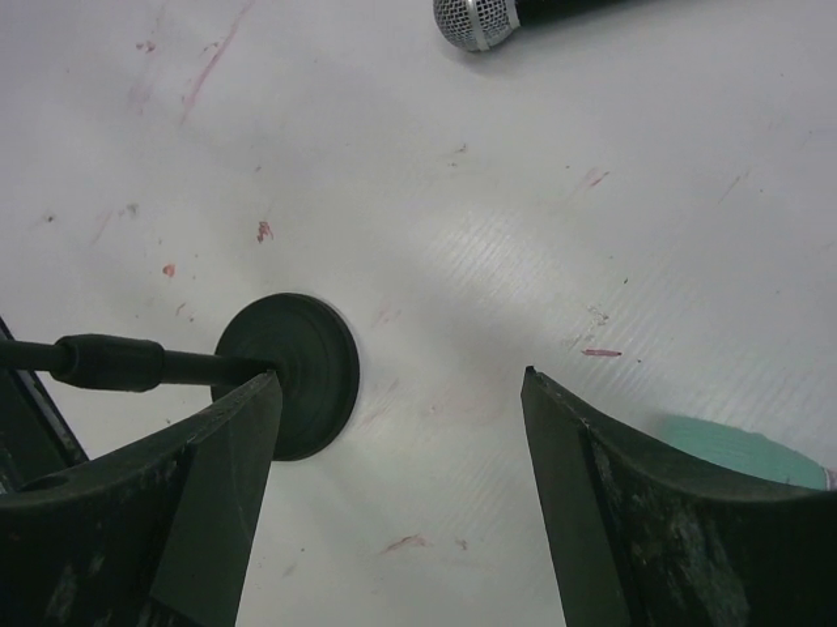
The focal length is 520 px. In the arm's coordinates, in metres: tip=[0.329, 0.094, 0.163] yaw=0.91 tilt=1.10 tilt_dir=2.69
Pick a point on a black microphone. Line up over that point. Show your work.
Black microphone: pixel (475, 25)
Where the gripper would land: (510, 397)
Gap right in the picture ~ -0.002 m
Gap up in the picture ~ 0.206 m
Picture right, in the arm's axes = (cos(yaw), sin(yaw)) = (cos(0.91), sin(0.91)) = (0.614, 0.790)
Picture up, in the arm's axes = (-sin(yaw), cos(yaw)) = (-0.790, 0.614)
Move = gap right * picture right + gap up * picture up = -0.002 * (0.614, 0.790) + 0.206 * (-0.790, 0.614) = (-0.164, 0.125) m
Goal = tip + move = (0.329, 0.094) + (-0.164, 0.125) = (0.165, 0.219) m
Length of the move = sqrt((-0.164)**2 + 0.125**2) = 0.206 m
Lined up before moving (within 0.02 m)? 0.206 >= 0.02, so no
